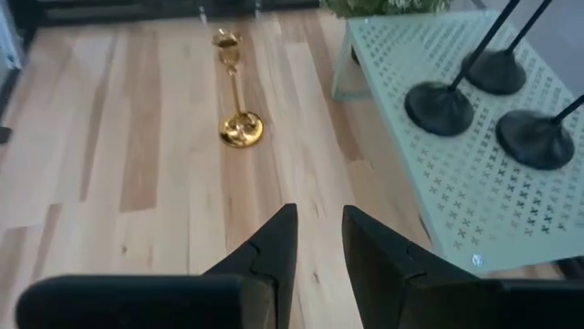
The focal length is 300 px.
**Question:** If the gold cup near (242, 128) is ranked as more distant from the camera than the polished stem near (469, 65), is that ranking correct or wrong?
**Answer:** Correct.

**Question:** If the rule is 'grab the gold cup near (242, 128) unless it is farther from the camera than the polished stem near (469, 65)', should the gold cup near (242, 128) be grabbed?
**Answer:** No.

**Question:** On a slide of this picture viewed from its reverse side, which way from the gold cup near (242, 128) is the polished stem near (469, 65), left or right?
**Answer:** Left.

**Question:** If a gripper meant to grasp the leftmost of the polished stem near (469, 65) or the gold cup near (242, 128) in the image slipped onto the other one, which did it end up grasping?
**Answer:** The polished stem.

